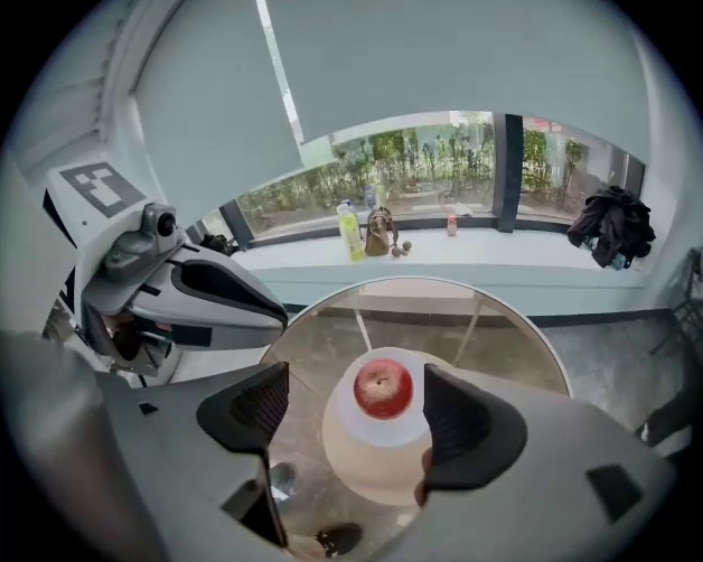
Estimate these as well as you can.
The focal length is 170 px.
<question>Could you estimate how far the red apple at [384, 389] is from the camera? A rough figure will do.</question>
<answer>About 20 cm from the camera.</answer>
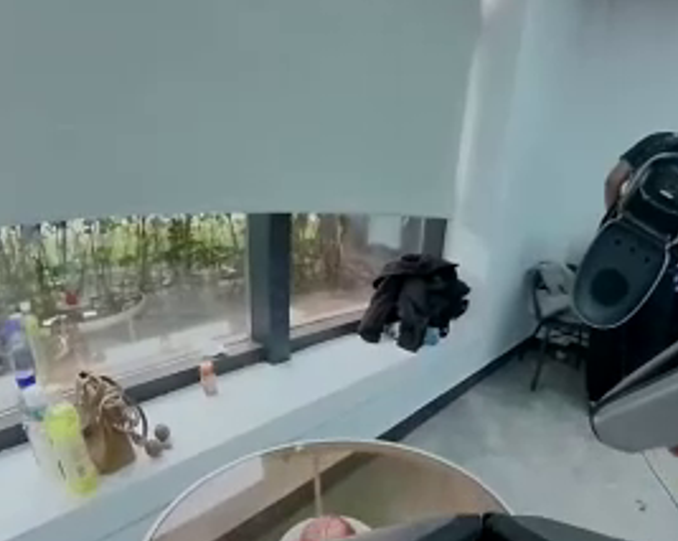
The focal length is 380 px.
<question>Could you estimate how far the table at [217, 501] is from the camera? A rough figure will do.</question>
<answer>About 68 cm from the camera.</answer>
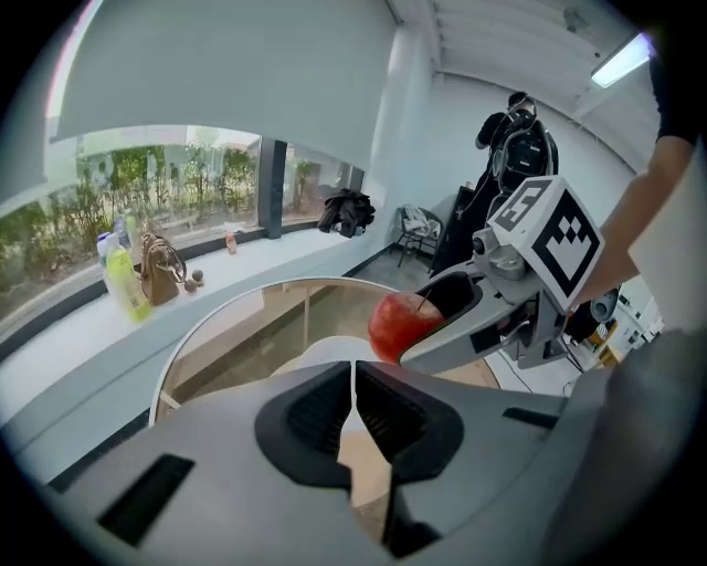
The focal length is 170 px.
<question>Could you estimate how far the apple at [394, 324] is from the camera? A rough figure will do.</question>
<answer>About 15 cm from the camera.</answer>
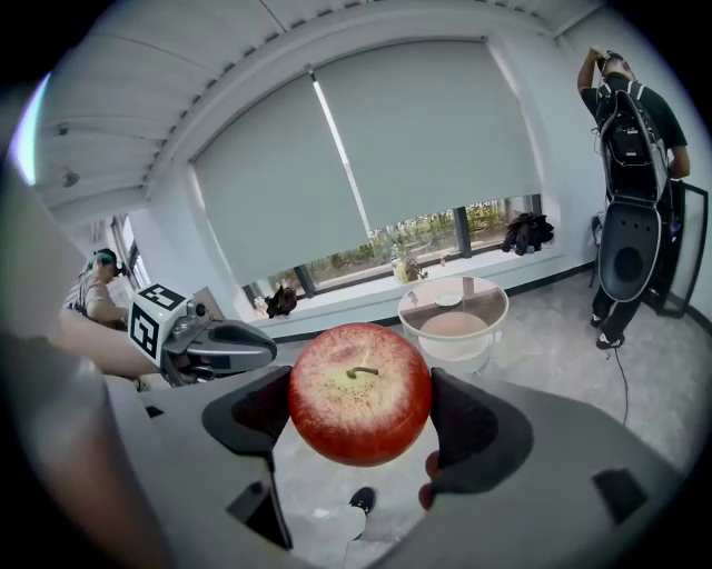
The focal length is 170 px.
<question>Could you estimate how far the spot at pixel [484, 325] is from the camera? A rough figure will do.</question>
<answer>About 71 cm from the camera.</answer>
